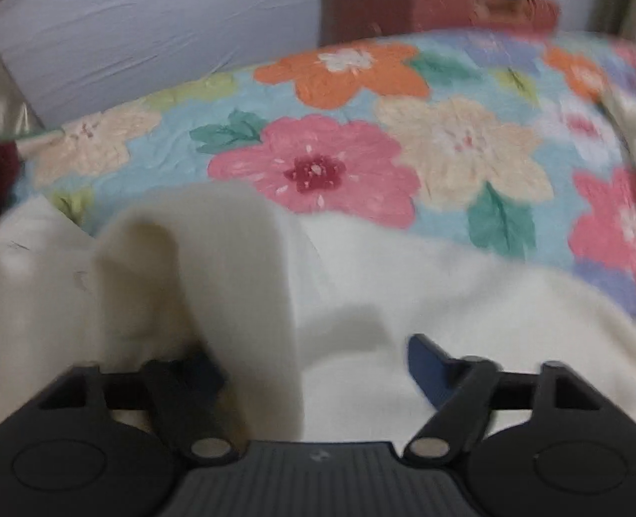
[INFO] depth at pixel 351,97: 12.9 in
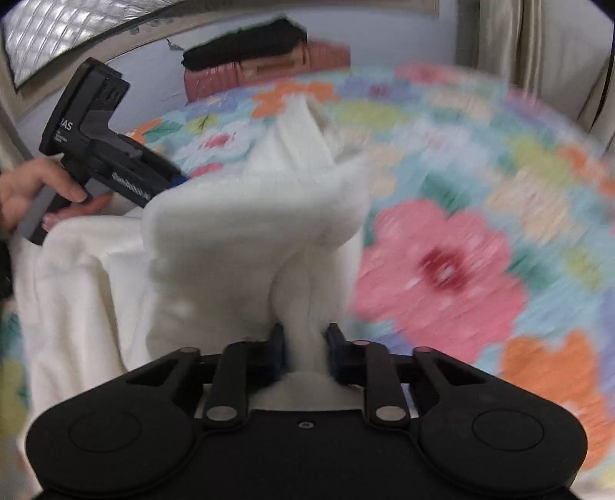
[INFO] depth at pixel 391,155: 12.1 in
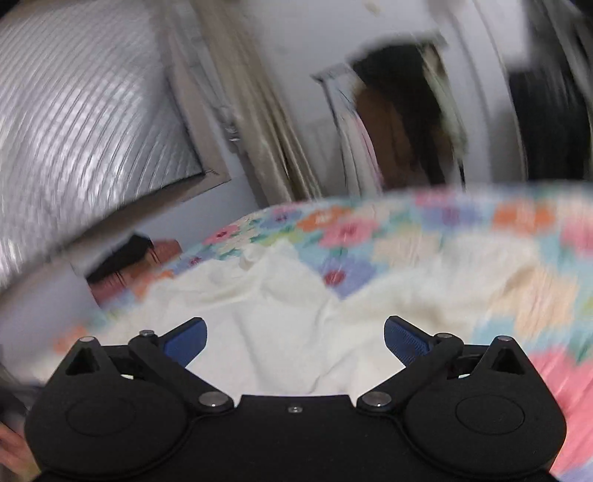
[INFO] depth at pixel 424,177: 37.7 in
